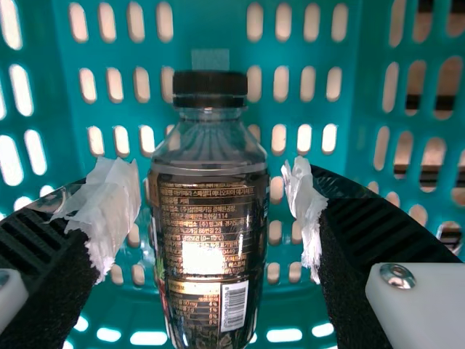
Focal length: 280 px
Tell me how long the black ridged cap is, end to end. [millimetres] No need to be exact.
38

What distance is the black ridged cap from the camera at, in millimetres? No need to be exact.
137

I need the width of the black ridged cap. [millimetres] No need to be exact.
17

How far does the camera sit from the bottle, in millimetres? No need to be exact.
131

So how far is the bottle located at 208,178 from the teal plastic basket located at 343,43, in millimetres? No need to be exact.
126

